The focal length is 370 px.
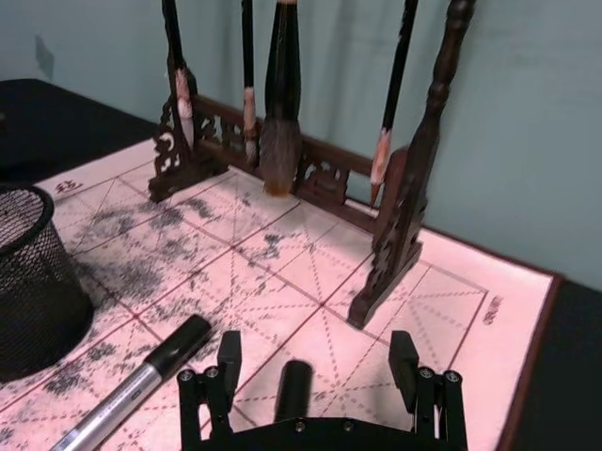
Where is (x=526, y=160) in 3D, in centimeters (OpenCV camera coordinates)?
(18.8, -5.5, 30.6)

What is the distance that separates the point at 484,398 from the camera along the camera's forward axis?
23.4 centimetres

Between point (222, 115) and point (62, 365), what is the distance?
232 millimetres

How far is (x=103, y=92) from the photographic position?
0.59 meters

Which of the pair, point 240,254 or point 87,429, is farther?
point 240,254

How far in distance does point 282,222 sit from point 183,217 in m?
0.10

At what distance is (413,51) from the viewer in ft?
1.05

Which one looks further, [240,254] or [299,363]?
[240,254]

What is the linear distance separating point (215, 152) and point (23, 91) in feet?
1.54

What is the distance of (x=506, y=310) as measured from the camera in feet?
0.95

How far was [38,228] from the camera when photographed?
0.673 ft

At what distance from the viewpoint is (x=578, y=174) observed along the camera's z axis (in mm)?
289

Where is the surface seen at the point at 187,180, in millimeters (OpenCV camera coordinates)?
(-127, -50, 410)

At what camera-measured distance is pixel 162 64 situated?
0.50 metres

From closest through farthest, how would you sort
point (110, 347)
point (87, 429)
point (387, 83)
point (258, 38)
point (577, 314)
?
point (87, 429)
point (110, 347)
point (577, 314)
point (387, 83)
point (258, 38)

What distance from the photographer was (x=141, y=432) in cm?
21.1

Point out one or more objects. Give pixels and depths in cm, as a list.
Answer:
- pen holder [28, 282]: 20.9 cm

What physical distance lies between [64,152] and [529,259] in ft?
1.76
